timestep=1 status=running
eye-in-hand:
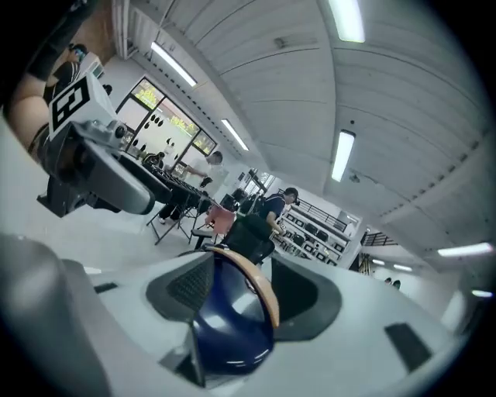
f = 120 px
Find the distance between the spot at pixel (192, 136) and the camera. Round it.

361cm

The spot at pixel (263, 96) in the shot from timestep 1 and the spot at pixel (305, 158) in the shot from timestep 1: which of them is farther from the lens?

The spot at pixel (305, 158) in the shot from timestep 1

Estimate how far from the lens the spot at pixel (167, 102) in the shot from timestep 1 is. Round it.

256cm

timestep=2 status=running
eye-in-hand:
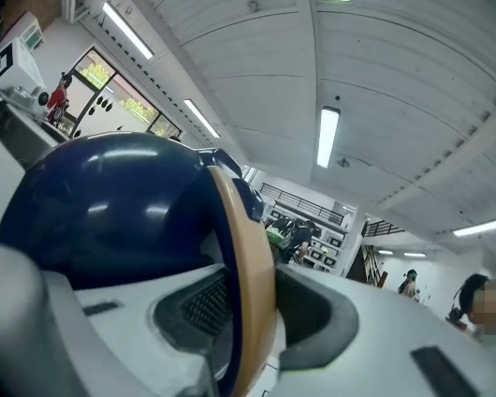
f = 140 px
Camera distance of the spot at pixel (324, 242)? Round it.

255cm

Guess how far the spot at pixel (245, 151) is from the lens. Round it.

372cm

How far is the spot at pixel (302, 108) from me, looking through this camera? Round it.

163cm

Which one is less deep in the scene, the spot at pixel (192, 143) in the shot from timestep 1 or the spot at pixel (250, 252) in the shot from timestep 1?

The spot at pixel (250, 252) in the shot from timestep 1

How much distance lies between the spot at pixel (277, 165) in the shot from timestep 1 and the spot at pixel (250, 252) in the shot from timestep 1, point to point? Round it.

326cm

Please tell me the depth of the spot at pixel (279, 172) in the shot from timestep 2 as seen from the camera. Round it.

374cm

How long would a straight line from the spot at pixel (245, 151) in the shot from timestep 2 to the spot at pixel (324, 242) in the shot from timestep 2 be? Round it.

295cm

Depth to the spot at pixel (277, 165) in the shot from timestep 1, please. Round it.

370cm

